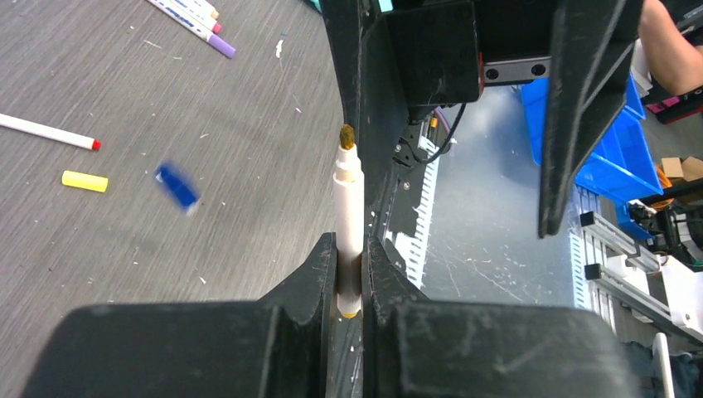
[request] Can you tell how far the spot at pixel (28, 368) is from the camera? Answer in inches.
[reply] 9.9 in.
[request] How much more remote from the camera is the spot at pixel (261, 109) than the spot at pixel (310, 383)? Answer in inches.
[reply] 14.2 in.
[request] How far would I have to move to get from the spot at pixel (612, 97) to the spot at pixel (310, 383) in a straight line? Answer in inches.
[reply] 6.2 in.
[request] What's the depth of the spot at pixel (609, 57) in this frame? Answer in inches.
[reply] 4.9 in.
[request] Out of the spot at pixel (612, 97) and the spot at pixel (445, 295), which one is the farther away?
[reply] The spot at pixel (445, 295).
